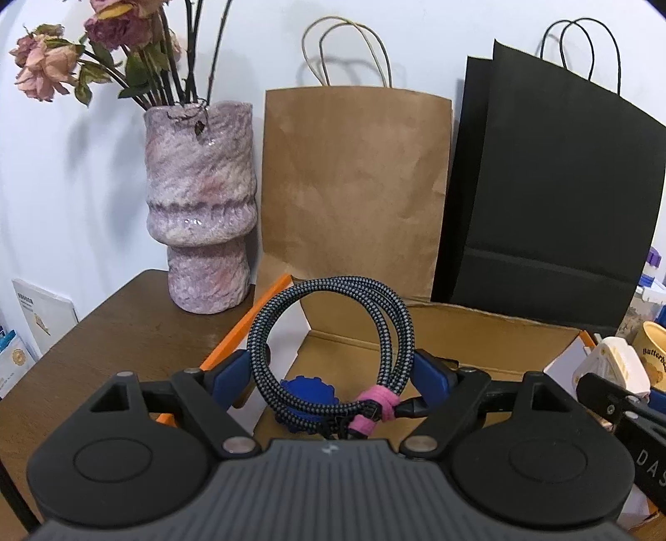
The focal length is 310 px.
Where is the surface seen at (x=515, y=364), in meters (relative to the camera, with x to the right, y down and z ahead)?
(0.205, 0.096, 0.292)

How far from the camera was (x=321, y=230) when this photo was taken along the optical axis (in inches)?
13.21

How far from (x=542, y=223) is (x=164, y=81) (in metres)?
0.404

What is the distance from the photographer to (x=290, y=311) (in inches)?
12.05

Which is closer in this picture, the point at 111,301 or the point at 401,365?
the point at 401,365

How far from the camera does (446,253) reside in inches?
12.52

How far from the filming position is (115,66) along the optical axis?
0.241 metres

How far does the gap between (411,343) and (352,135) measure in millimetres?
235

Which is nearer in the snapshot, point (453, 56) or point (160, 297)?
point (453, 56)

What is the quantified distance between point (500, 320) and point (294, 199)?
0.834ft

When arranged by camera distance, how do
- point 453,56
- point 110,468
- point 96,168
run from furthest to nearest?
1. point 96,168
2. point 453,56
3. point 110,468

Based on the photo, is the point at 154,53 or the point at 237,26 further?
the point at 237,26

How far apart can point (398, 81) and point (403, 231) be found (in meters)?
0.184

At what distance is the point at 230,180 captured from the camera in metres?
0.297

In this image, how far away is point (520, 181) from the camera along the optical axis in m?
0.236

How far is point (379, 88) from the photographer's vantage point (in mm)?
271

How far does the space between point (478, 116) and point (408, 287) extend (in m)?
0.194

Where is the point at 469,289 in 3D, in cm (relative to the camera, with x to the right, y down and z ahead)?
(13.6, 1.1, 28.5)

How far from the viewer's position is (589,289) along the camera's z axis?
25.8 cm

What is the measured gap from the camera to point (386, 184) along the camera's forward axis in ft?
0.994

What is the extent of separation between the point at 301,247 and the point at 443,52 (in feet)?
0.972

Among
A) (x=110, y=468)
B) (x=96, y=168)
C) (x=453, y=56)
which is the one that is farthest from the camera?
(x=96, y=168)

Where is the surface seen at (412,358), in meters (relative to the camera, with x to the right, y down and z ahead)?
(0.038, 0.038, 0.137)
